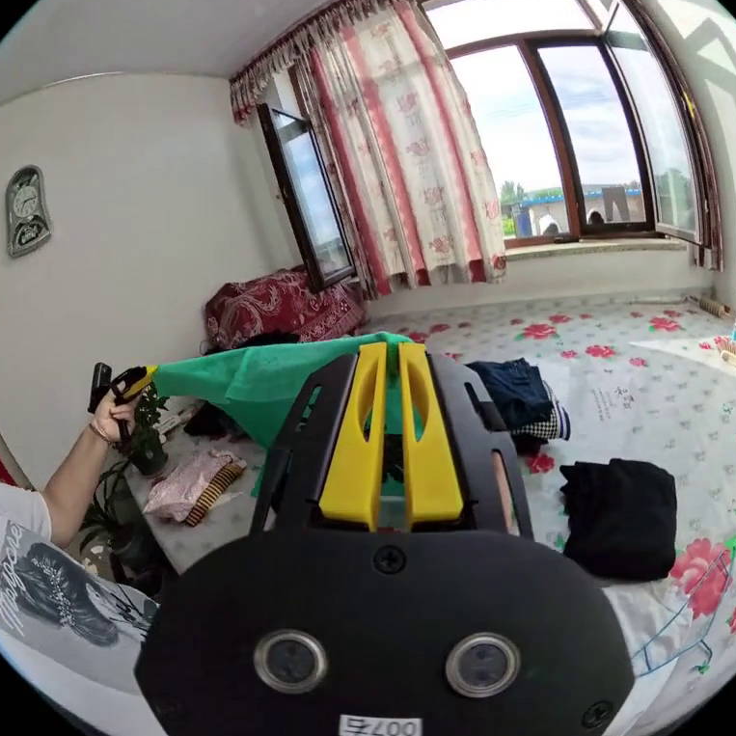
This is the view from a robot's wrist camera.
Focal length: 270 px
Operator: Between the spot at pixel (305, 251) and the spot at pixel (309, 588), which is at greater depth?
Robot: The spot at pixel (305, 251)
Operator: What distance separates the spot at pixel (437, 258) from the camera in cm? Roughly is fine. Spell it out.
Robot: One hundred seventy-two centimetres
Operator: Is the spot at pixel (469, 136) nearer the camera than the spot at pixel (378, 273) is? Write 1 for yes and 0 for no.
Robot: 1
